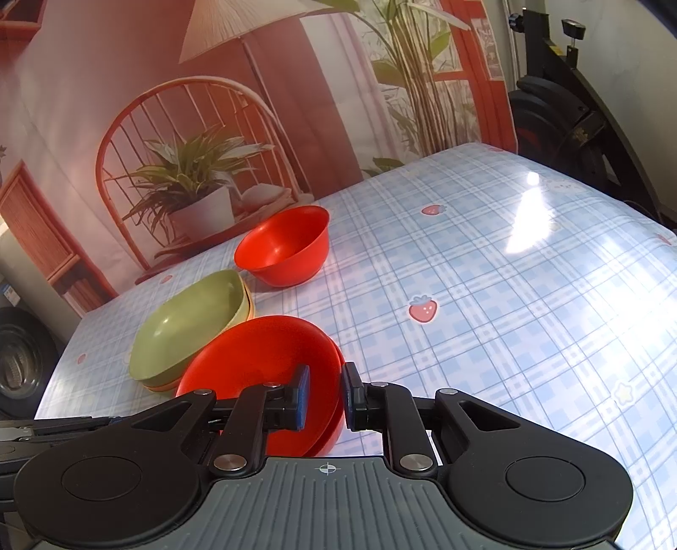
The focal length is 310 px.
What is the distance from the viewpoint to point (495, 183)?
14.06 inches

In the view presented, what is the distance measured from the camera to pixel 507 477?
1.81 inches

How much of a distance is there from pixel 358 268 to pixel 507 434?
0.924ft

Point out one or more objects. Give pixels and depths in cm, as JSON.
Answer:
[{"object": "table", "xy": [507, 296], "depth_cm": 23.3}]

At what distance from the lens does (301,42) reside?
429mm

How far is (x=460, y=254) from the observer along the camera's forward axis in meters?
0.289

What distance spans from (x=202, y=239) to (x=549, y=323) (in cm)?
64.1

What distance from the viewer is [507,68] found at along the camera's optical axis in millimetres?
693

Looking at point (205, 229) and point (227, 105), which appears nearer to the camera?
point (227, 105)

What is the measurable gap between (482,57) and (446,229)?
0.487 meters

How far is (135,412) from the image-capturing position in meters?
0.297

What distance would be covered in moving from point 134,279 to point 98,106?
42.5 centimetres

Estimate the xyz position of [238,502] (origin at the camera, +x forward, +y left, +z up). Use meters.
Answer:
(0.044, 0.015, -0.035)

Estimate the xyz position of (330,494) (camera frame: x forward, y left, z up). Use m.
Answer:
(0.047, -0.001, -0.035)

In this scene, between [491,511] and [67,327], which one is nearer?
[491,511]

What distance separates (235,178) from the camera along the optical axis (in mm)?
583

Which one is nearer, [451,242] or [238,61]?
[451,242]

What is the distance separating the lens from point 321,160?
597mm
